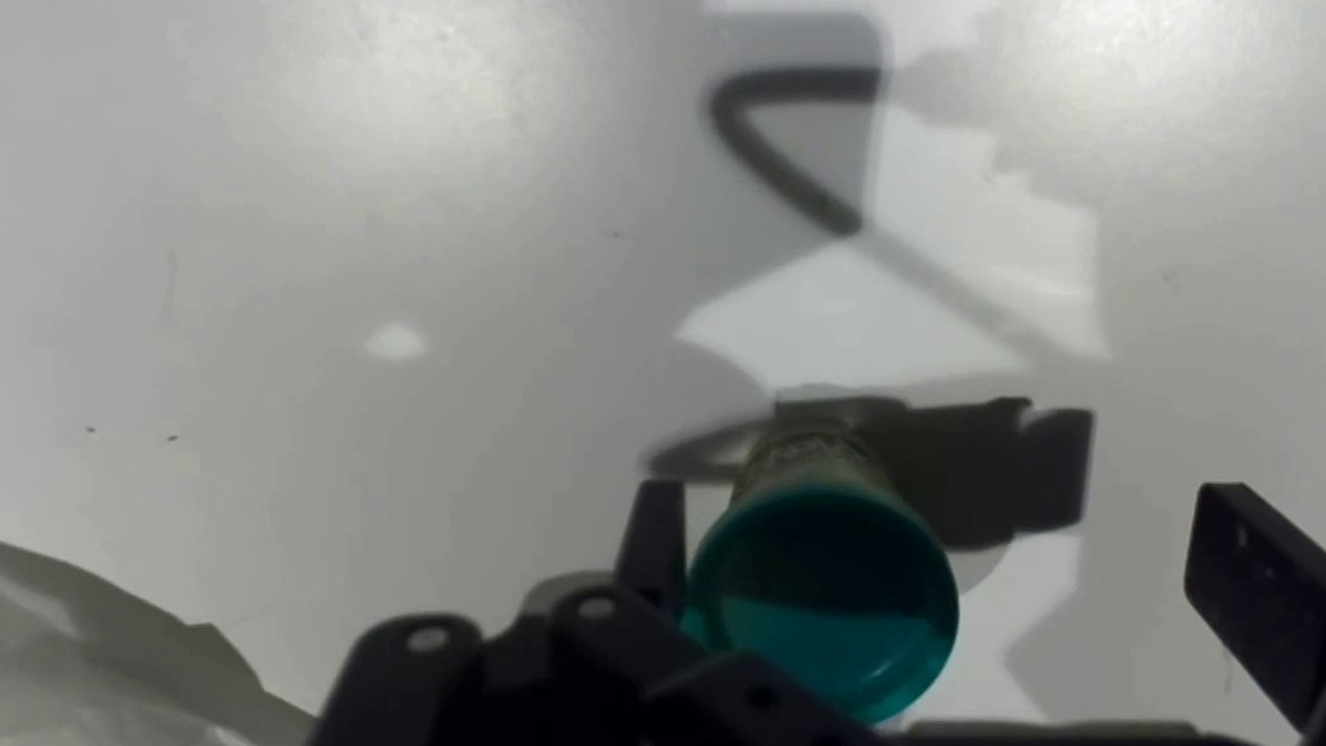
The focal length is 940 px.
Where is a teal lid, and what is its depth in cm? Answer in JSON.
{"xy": [818, 589], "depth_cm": 17.7}
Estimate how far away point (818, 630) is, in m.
0.180
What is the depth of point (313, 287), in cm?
21.4
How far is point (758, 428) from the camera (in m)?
0.222
